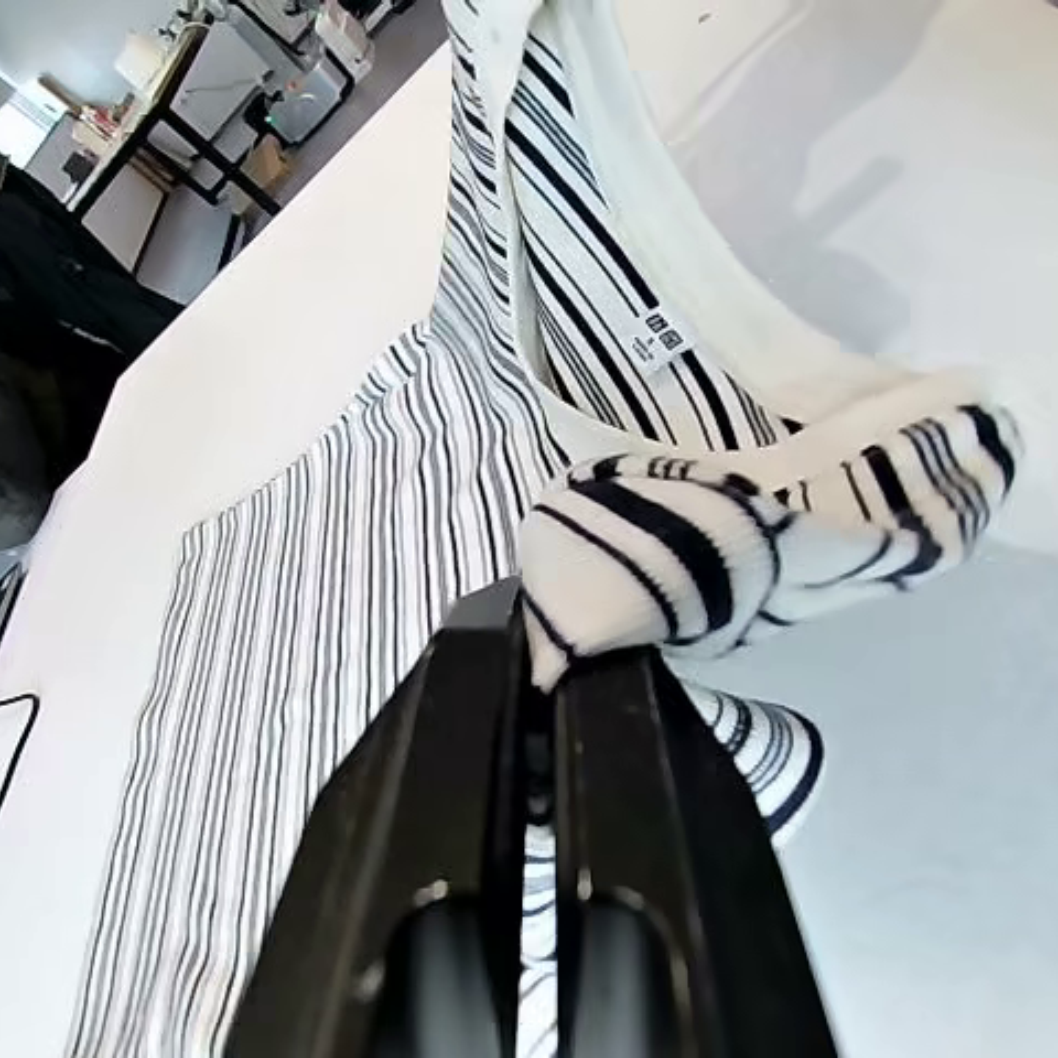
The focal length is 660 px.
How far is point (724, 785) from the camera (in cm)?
6.2
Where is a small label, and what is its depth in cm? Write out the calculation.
Location: (657, 340)
Edges: (632, 354), (682, 322)
Size in pixels = √((682 - 632)² + (354 - 322)²) = 59 px
Real size ≈ 1.5 cm
Depth = focal length × real size / size in pixels = 660 × 1.5 / 59 = 16.8 cm
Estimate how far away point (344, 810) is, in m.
0.061
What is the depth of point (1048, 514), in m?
0.167
